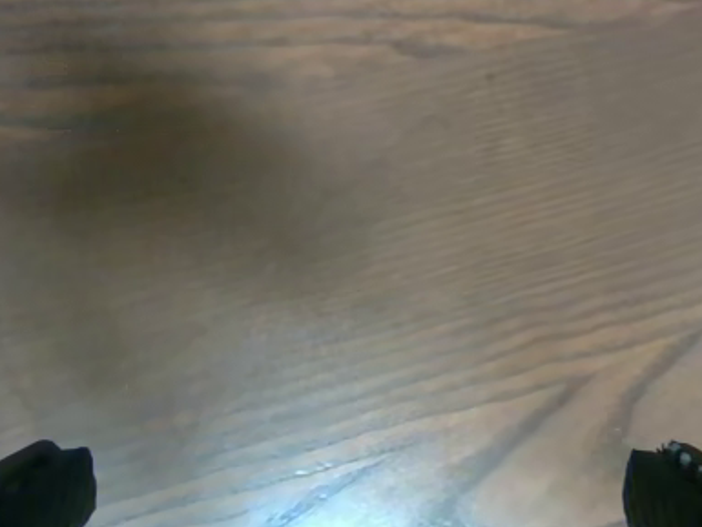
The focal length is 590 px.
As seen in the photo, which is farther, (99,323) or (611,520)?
(611,520)

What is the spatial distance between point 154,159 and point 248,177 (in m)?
0.042

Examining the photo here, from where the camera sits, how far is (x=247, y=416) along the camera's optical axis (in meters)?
0.256

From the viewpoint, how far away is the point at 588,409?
0.294m

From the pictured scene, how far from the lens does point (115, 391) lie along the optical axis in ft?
0.807

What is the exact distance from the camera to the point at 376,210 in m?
0.286

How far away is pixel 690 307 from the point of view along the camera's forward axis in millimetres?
318

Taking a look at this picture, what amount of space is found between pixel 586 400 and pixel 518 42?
0.194 meters

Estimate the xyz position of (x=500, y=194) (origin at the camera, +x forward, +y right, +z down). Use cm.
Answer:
(30.4, 7.7, -3.6)

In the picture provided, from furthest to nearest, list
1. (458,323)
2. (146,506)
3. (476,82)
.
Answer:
(476,82)
(458,323)
(146,506)

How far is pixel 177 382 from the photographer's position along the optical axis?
252mm

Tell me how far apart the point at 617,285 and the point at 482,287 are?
0.257 ft

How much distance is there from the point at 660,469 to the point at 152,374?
208 millimetres

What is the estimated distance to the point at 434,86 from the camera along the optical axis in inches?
12.04

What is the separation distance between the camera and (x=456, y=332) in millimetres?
285

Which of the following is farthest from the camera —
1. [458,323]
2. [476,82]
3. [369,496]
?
[476,82]

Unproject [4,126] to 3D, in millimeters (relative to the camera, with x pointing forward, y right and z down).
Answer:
(254, -148, -58)

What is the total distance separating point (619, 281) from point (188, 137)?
0.229 meters

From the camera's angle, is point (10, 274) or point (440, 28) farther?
point (440, 28)

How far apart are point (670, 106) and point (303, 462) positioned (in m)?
0.284

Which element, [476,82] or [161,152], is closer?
[161,152]

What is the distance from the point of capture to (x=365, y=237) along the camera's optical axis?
0.928ft

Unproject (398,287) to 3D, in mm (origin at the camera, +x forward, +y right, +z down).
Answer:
(282, 23, 11)
